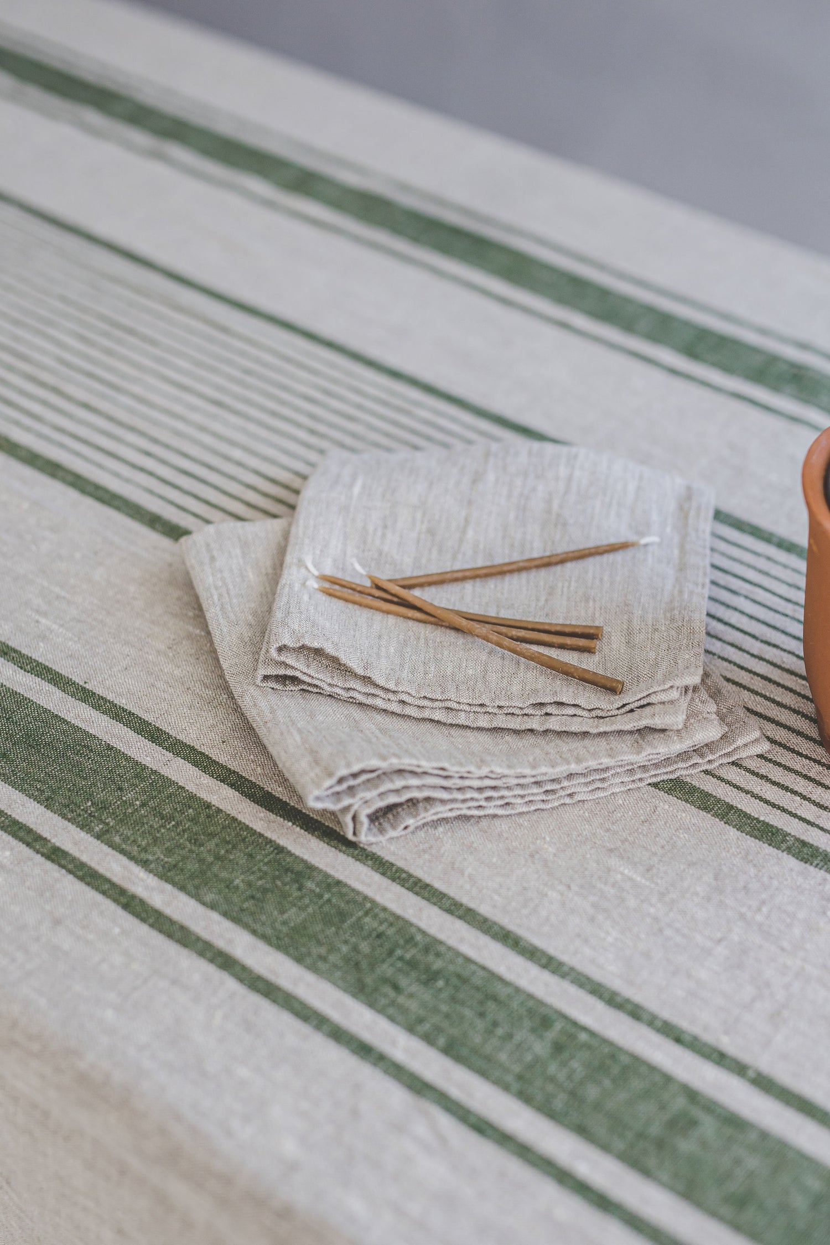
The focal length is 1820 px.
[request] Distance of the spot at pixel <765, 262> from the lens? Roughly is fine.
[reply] about 1085 mm
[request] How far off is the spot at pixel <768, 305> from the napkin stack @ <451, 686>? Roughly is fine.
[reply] about 415 mm
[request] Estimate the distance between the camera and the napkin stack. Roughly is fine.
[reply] about 737 mm
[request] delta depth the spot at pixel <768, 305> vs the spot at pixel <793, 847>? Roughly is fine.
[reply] about 321 mm
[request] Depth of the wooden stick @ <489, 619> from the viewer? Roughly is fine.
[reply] about 765 mm
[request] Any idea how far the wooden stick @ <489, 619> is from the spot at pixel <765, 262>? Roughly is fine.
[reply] about 424 mm
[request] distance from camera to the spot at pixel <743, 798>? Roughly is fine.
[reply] about 740 mm
